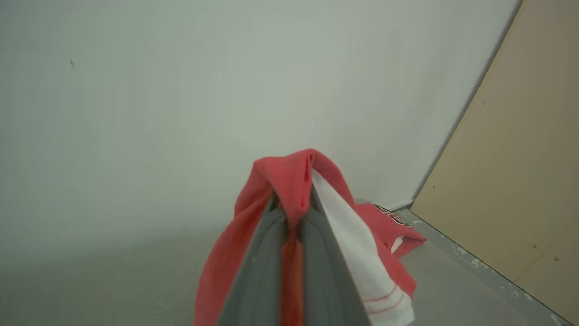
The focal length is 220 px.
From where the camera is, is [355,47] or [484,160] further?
[484,160]

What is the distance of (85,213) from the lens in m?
0.359

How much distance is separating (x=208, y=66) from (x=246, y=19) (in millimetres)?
112

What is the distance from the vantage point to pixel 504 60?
32.72 inches

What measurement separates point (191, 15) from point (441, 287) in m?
0.699

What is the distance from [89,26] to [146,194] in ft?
0.909

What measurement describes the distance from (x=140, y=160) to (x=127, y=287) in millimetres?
206

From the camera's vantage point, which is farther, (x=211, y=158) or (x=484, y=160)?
(x=484, y=160)

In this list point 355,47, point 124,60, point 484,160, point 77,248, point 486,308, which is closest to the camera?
point 124,60

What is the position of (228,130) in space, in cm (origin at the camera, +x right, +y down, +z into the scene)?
(-12.9, -8.9, 45.9)

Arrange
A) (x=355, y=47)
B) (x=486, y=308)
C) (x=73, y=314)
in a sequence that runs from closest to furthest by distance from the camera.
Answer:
(x=73, y=314)
(x=486, y=308)
(x=355, y=47)

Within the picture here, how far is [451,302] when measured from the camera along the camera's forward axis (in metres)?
0.414

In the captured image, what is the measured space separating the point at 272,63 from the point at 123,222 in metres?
0.433

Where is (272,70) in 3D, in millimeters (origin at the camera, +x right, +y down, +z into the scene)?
(-37, -218, 463)

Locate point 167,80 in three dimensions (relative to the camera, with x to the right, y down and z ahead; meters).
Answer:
(-0.203, -0.153, 0.357)

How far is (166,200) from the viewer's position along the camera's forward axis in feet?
1.446

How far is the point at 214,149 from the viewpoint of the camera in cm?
45.8

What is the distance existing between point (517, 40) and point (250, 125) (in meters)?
1.119

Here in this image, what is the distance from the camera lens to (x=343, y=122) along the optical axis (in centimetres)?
65.4

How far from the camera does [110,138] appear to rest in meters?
0.341

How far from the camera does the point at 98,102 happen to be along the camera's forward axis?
0.314m

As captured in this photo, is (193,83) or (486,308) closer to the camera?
(193,83)

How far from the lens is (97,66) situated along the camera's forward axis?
0.971 feet
